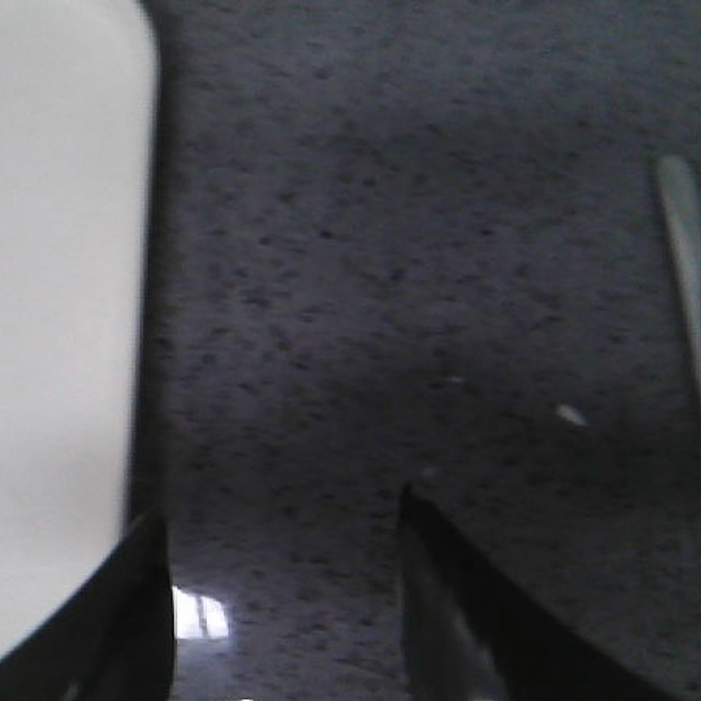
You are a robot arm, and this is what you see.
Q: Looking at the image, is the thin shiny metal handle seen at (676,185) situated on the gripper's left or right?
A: From what I can see, right.
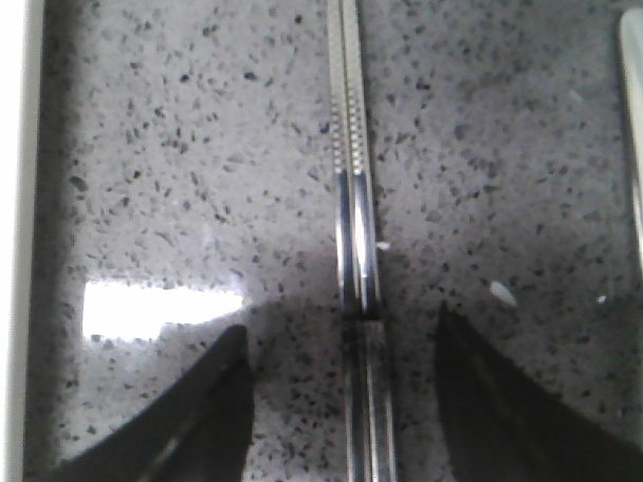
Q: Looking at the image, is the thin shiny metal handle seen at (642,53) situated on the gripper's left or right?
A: From what I can see, right.
